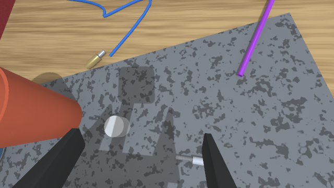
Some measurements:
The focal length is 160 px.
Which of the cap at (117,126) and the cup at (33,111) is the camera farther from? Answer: the cap
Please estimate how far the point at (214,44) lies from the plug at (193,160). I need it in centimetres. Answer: 13.7 centimetres
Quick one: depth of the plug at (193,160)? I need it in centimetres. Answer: 16.2 centimetres
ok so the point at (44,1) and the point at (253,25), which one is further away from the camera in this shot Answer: the point at (44,1)
